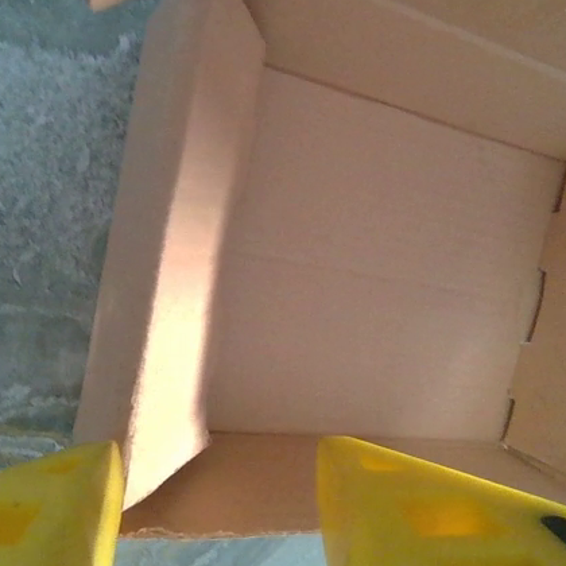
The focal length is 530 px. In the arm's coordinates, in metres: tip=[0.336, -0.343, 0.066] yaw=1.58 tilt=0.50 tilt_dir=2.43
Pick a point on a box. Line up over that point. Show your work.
Box: pixel (369, 241)
Where the gripper would land: (183, 428)
Offset right in the picture ~ 0.061 m
Offset up in the picture ~ 0.037 m
Picture right, in the arm's axes = (cos(yaw), sin(yaw)) = (cos(1.58), sin(1.58)) = (-0.009, 1.000)
Picture up, in the arm's axes = (-sin(yaw), cos(yaw)) = (-1.000, -0.009)
Move = offset right * picture right + offset up * picture up = 0.061 * (-0.009, 1.000) + 0.037 * (-1.000, -0.009) = (-0.038, 0.061) m
Goal = tip + move = (0.336, -0.343) + (-0.038, 0.061) = (0.298, -0.282) m
Distance to move = sqrt((-0.038)**2 + 0.061**2) = 0.072 m
Lined up already (within 0.02 m)? 0.072 >= 0.02, so no
